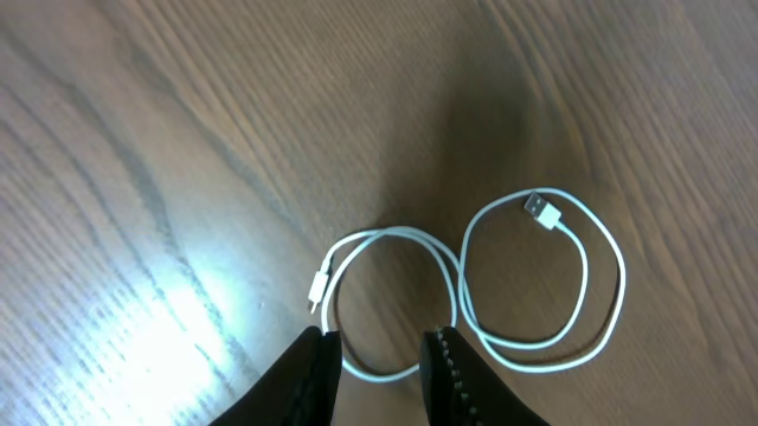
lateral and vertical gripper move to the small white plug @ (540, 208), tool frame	Right by 10.6 cm and down by 3.8 cm
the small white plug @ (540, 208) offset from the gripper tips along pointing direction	16.1 cm
